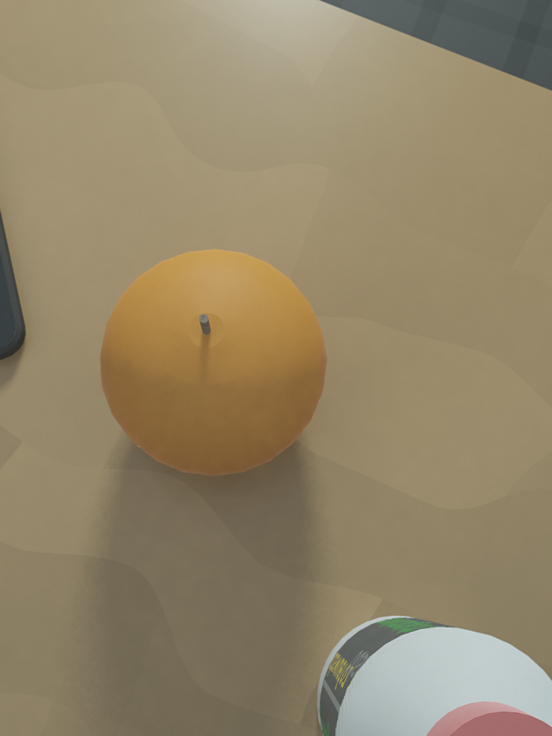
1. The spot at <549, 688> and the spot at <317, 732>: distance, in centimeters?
10.4
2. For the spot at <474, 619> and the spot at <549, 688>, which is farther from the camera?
spot at <474, 619>
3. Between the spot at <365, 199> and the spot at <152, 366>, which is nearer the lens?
spot at <152, 366>
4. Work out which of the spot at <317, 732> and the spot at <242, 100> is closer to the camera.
spot at <317, 732>
